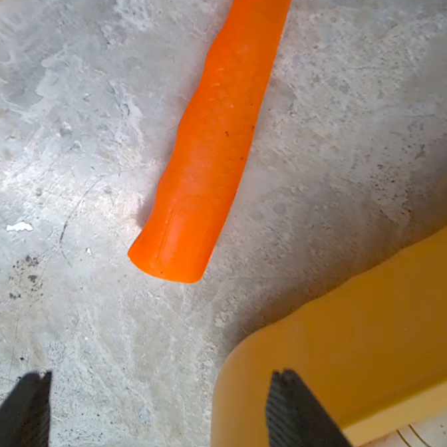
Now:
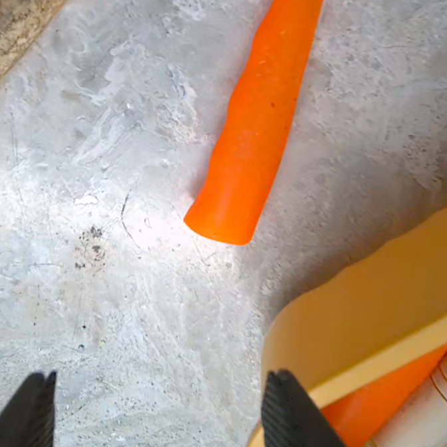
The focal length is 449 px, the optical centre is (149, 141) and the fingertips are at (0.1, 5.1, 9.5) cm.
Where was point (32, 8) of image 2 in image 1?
out of view
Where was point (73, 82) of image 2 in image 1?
out of view
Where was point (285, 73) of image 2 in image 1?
[242, 98]
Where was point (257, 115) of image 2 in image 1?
[210, 145]
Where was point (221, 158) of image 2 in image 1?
[169, 191]
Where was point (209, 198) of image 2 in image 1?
[155, 234]
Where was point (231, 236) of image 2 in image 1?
[179, 274]
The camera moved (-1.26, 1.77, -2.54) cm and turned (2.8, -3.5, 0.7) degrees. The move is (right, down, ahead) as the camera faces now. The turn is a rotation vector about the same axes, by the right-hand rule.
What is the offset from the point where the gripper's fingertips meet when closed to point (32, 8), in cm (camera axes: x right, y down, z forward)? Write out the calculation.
Same point in image 1: out of view, so can't triangulate
Depth by eye ≈ 17.0 cm
Right of the camera ≈ -4.4 cm
Down from the camera ≈ -4.7 cm
From the fingertips = (right, down, depth) - fingertips = (-4.4, -4.7, 17.0) - (0.1, 5.1, 9.5) = (-4.5, -9.8, 7.5) cm
Between the fingers? no
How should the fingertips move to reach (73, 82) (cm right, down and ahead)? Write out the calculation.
Same point in image 1: out of view, so can't triangulate
Depth by eye ≈ 20.0 cm
Right of the camera ≈ -3.4 cm
Down from the camera ≈ -2.4 cm
From the fingertips = (right, down, depth) - fingertips = (-3.4, -2.4, 20.0) - (0.1, 5.1, 9.5) = (-3.5, -7.5, 10.5) cm
Between the fingers? no
